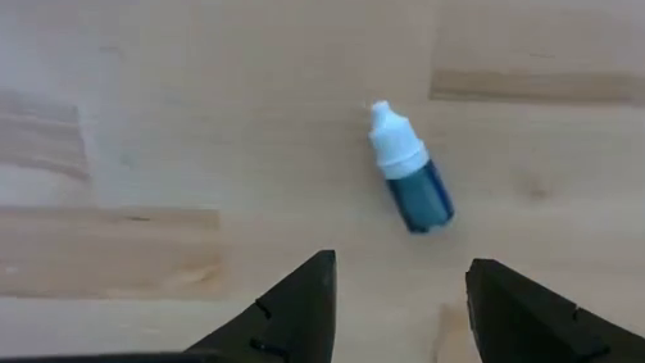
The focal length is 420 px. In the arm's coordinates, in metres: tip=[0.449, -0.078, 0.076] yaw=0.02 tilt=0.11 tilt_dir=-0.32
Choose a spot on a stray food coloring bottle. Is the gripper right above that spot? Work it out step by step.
Stray food coloring bottle: pixel (410, 182)
Where the gripper would land: (380, 192)
Error right in the image: about 0.008 m
Error up in the image: about 0.010 m
Image right, in the arm's axes = (cos(yaw), sin(yaw)) = (cos(0.02), sin(0.02)) = (1.000, 0.020)
Image up, in the arm's axes = (-sin(yaw), cos(yaw)) = (-0.020, 1.000)
Move = error right * image right + error up * image up = 0.008 * (1.000, 0.020) + 0.010 * (-0.020, 1.000) = (0.008, 0.010) m
New position = tip + move = (0.449, -0.078) + (0.008, 0.010) = (0.457, -0.068) m
Length of the move = sqrt(0.008^2 + 0.010^2) = 0.013 m
Lined up (within 0.02 m)? 0.013 < 0.02, so yes
